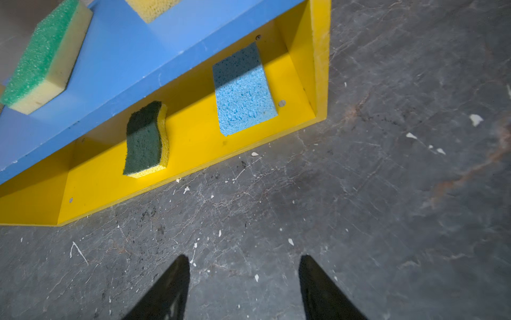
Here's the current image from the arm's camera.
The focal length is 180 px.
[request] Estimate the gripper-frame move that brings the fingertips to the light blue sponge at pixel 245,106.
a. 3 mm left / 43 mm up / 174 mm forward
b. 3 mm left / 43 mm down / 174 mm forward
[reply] a.
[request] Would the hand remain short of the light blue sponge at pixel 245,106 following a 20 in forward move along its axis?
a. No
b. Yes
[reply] a.
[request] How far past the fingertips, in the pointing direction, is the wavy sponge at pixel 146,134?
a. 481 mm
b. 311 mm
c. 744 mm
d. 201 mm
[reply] d.
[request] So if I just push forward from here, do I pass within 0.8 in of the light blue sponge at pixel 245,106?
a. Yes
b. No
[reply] b.
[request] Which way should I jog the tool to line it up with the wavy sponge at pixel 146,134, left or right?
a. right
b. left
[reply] b.
